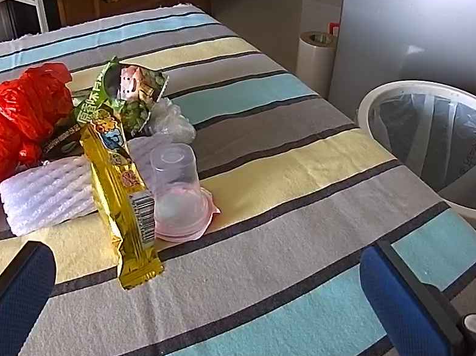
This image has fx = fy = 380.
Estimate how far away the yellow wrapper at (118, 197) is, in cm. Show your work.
Physical size ≈ 2.8 cm
Opposite edges: (96, 204), (146, 189)
Size in pixels = √((146 − 96)² + (204 − 189)²) = 52 px
Distance = focal length × physical size / size in pixels = 380 × 2.8 / 52 = 20.5 cm
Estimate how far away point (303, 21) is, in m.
1.911
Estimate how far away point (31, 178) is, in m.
0.194
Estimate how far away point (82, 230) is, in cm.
21.3
